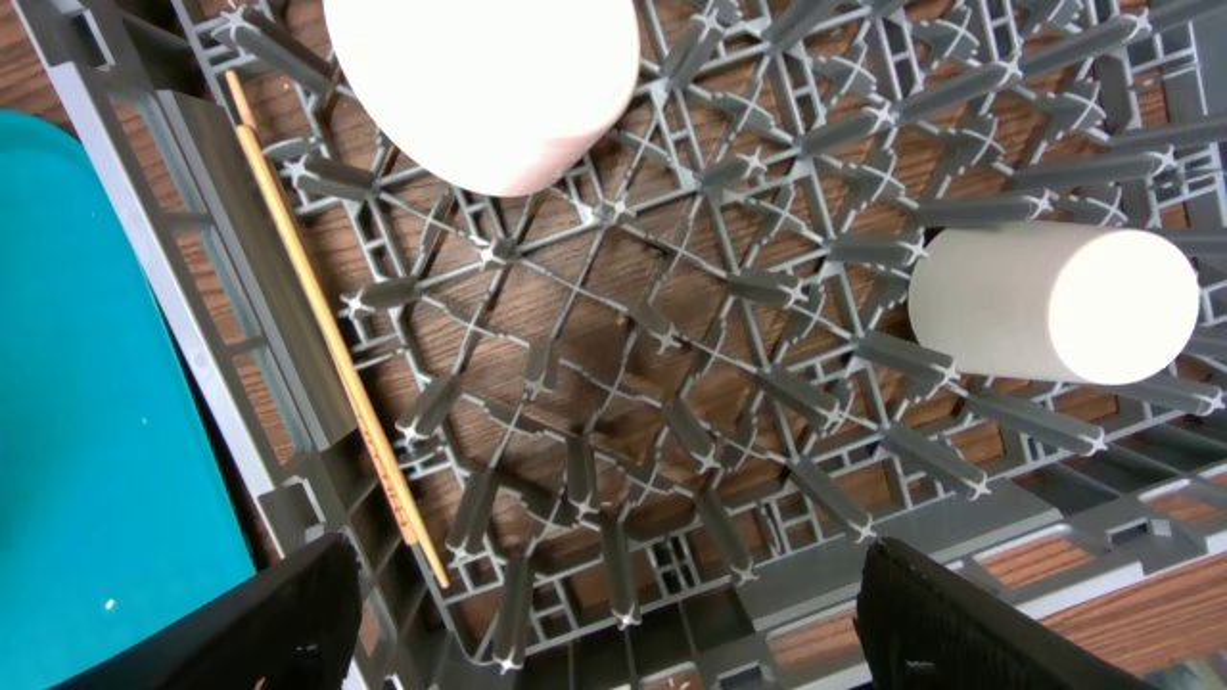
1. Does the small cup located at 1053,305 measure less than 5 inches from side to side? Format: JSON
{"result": true}
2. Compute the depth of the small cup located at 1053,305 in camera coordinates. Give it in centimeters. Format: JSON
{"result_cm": 22.4}
